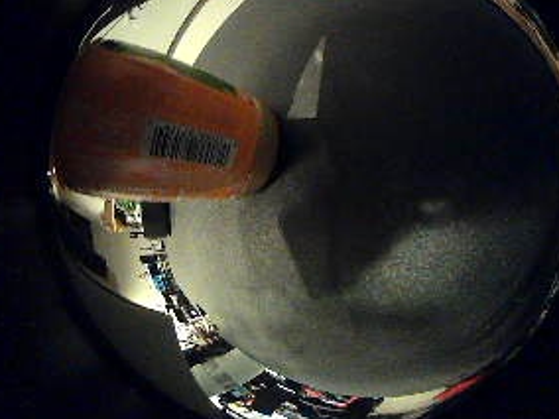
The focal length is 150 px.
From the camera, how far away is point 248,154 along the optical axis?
0.070 metres

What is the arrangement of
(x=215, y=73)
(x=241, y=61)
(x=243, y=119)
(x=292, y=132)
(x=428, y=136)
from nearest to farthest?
(x=428, y=136) → (x=243, y=119) → (x=292, y=132) → (x=241, y=61) → (x=215, y=73)

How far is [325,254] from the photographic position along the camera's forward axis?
0.075 meters

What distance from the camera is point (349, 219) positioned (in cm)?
6.4

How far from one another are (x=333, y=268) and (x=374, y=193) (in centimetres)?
4.2

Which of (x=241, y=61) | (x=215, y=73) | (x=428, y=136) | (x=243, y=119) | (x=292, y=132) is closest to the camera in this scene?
(x=428, y=136)

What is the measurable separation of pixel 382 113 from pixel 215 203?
15.6 cm

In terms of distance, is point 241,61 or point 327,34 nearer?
point 327,34

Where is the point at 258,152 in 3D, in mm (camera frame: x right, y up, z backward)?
(-11, 29, -75)

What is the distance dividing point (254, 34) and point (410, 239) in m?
0.260

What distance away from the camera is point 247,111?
0.061 metres

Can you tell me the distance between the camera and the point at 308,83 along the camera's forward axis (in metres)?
0.069

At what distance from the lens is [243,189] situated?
87 millimetres

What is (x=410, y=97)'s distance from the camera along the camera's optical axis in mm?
35

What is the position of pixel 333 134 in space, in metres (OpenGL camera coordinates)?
(0.026, 0.036, -0.064)

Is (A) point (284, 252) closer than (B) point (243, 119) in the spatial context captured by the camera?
No

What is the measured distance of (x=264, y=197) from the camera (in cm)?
10.0

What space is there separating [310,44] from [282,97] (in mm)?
48

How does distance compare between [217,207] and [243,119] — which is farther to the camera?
[217,207]

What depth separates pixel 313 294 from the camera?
0.083 m

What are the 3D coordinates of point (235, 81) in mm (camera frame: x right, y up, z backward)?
(-58, 135, -129)

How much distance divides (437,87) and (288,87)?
8.9cm

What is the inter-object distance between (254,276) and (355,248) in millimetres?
82
